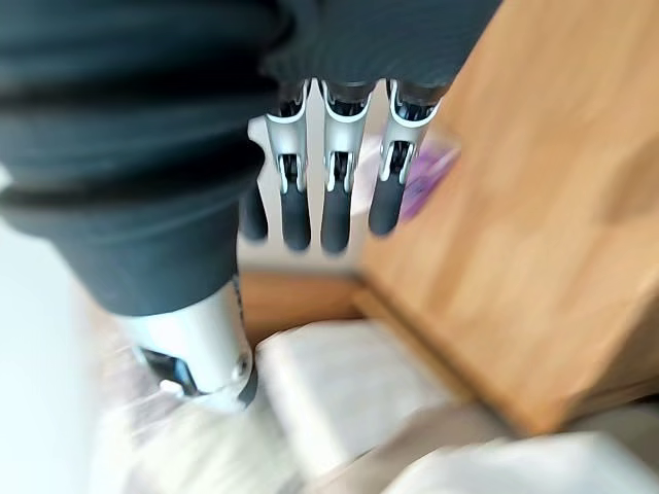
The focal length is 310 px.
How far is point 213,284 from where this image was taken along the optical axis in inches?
3.06

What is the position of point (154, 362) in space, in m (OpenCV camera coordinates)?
(-0.051, 0.032, 0.095)

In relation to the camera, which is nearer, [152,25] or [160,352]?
[152,25]

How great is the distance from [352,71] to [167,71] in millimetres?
35

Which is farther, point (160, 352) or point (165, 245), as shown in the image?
point (160, 352)

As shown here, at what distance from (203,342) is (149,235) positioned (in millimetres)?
42

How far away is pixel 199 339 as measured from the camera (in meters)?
0.087

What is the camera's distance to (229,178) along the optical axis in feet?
0.192

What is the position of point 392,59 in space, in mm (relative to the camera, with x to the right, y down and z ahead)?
(14, -39, 61)

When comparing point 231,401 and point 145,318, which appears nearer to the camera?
point 145,318

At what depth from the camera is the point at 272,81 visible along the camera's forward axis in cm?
5.5

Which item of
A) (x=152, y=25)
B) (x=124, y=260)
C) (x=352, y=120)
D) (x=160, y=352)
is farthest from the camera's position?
(x=352, y=120)

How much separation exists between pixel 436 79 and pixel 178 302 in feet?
0.258

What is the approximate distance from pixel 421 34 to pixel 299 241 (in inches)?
4.31

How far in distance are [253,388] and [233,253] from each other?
0.261ft

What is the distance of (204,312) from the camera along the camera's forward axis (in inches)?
3.17

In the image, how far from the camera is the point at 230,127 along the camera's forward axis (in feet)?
0.176

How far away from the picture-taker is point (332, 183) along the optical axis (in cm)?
14.7

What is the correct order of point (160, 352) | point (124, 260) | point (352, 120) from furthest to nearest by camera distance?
point (352, 120) > point (160, 352) > point (124, 260)

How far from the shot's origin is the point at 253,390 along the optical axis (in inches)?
5.18

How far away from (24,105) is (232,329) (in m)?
0.073

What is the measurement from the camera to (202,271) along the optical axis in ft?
0.239

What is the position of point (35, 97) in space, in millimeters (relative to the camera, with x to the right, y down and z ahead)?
(-37, -21, 39)
